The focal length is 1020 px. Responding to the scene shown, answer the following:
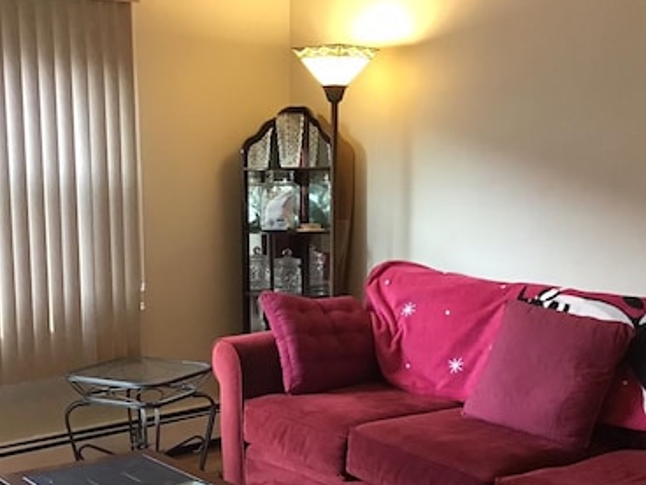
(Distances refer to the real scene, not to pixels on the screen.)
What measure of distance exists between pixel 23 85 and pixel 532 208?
6.55 feet

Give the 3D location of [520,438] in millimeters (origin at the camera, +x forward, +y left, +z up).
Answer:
(3065, -591, -587)

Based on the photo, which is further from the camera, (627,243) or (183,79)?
(183,79)

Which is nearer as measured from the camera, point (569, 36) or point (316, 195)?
point (569, 36)

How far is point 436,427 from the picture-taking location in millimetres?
3165

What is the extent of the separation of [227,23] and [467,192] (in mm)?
1403

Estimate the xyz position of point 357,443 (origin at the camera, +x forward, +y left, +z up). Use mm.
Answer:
(3172, -107, -629)

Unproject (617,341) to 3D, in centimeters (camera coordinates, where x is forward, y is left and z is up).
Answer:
(308, -87, -30)

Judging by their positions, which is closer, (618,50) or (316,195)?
(618,50)

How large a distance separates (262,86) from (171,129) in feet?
1.83

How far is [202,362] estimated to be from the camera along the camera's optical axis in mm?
4370

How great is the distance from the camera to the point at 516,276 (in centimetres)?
392

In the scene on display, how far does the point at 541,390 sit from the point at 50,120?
7.12ft

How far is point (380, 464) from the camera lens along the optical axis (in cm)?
308

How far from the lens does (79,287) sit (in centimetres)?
414

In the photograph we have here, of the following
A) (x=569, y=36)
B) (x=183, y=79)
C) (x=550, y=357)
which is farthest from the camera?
(x=183, y=79)

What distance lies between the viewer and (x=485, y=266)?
159 inches

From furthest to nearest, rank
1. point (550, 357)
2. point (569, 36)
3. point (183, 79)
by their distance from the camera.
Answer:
point (183, 79) → point (569, 36) → point (550, 357)

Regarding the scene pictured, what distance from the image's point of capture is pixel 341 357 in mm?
3808

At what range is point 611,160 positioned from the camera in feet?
11.8

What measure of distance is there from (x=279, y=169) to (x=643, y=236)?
5.42 feet

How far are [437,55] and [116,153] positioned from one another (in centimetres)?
137

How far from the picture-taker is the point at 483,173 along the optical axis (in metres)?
4.03
